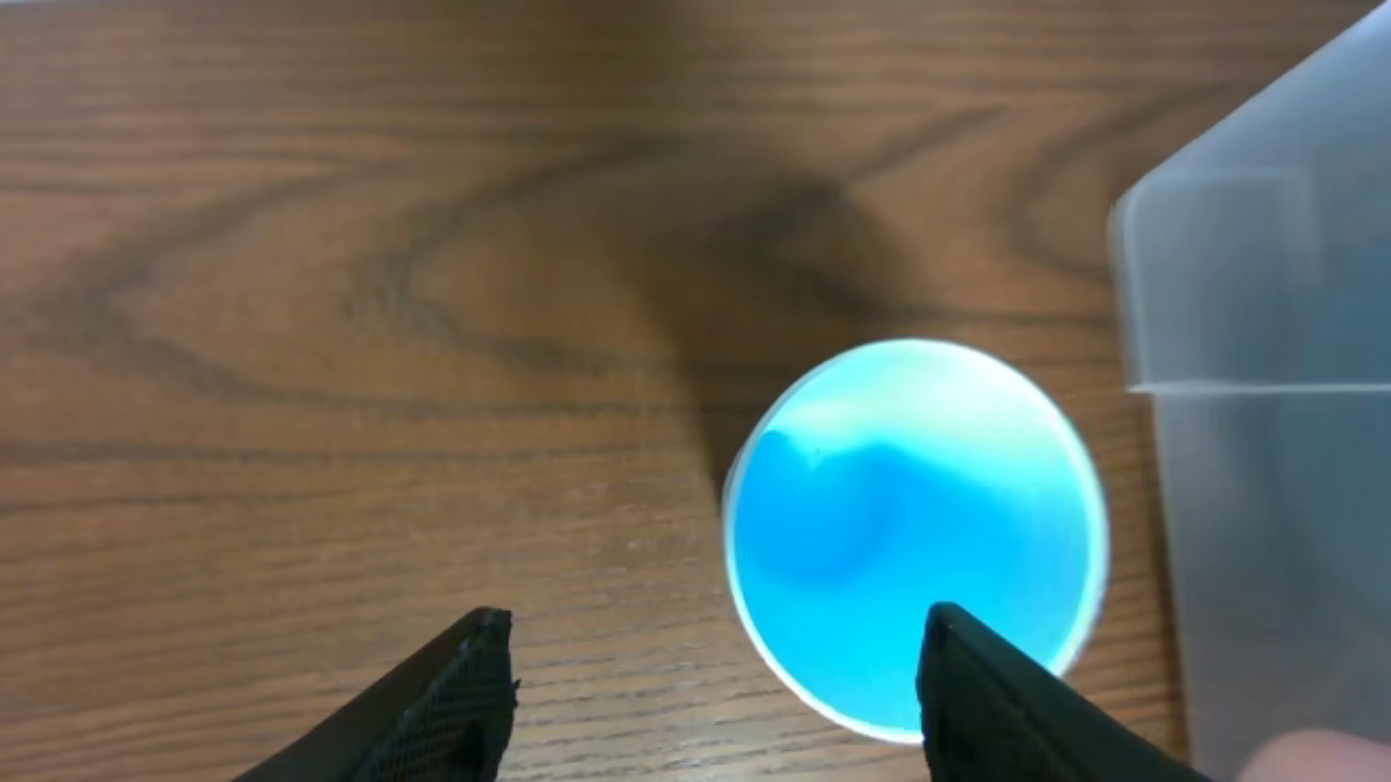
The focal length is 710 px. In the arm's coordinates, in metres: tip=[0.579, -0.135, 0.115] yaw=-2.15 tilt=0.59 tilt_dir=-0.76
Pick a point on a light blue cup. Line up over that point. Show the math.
Light blue cup: at (916, 500)
Going straight down, the gripper lands at: (647, 551)
Offset right in the picture: about 0.074 m
Offset up in the picture: about 0.016 m
Picture right, in the arm's axes = (cos(yaw), sin(yaw)) = (cos(-2.15), sin(-2.15)) = (-0.547, -0.837)
Picture up, in the arm's axes = (-sin(yaw), cos(yaw)) = (0.837, -0.547)
Move = offset right * picture right + offset up * picture up = 0.074 * (-0.547, -0.837) + 0.016 * (0.837, -0.547) = (-0.027, -0.071) m
New position = tip + move = (0.579, -0.135) + (-0.027, -0.071) = (0.552, -0.206) m
Distance to move = sqrt((-0.027)^2 + (-0.071)^2) = 0.076 m
Lined up already (within 0.02 m)? 0.076 >= 0.02, so no
